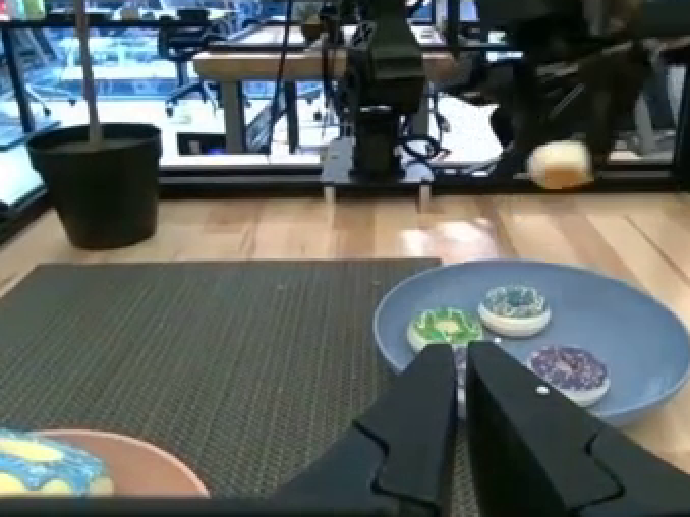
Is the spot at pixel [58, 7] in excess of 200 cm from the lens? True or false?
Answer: True
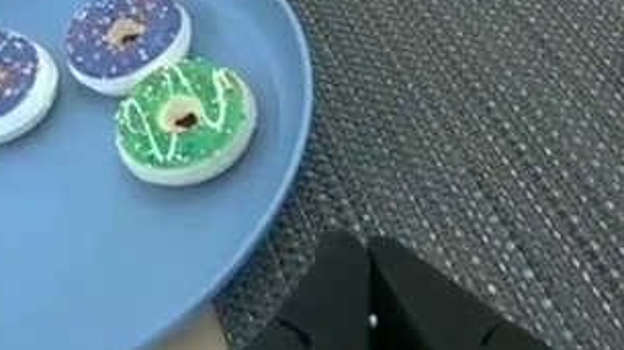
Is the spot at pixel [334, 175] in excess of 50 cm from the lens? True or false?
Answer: False
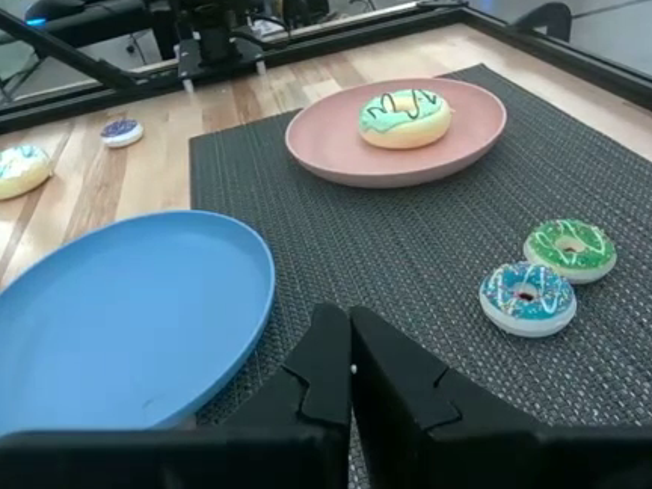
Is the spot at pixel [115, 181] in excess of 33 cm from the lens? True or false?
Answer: True
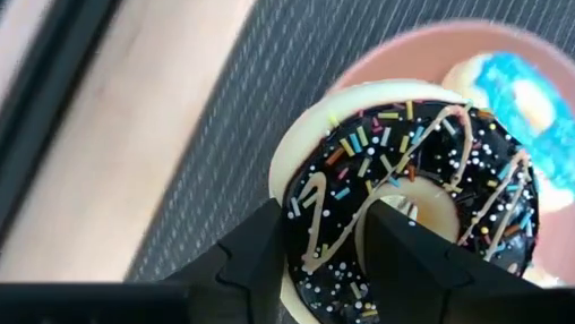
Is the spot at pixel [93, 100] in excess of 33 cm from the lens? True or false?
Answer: False
